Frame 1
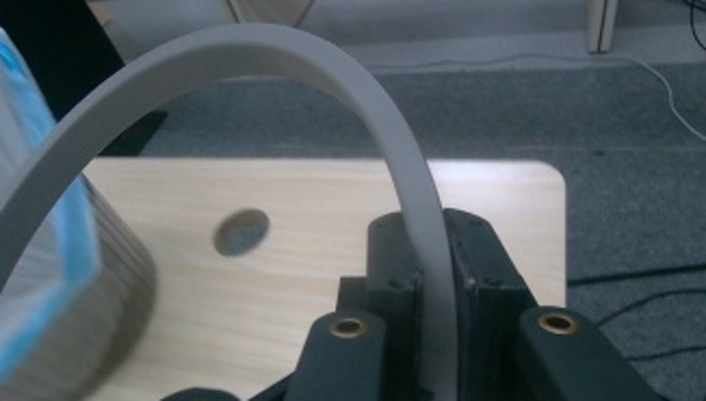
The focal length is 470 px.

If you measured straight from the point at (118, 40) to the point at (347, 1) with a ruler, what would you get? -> 1.1 meters.
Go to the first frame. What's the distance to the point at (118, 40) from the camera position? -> 2.3 meters.
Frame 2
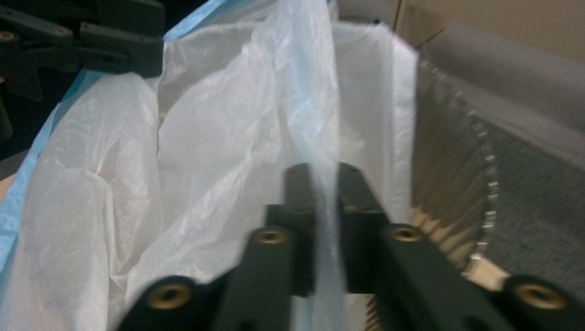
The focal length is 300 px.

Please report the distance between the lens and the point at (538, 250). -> 1.0 meters.
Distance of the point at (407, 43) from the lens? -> 1.6 meters.
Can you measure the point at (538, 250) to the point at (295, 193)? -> 1.2 meters.
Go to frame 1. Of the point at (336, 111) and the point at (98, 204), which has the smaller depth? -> The point at (98, 204).
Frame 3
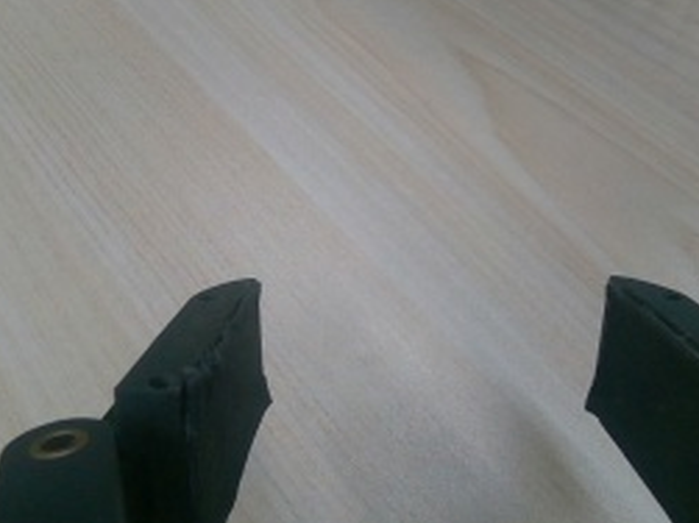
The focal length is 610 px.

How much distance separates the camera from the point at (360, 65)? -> 0.2 meters.
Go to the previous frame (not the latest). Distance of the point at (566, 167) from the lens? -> 1.2 meters.
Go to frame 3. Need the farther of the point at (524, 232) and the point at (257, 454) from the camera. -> The point at (524, 232).
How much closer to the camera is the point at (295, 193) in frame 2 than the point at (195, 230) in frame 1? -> 0.3 meters.
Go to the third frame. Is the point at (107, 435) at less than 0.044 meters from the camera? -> Nope.
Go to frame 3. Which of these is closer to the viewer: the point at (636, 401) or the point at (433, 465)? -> The point at (636, 401).
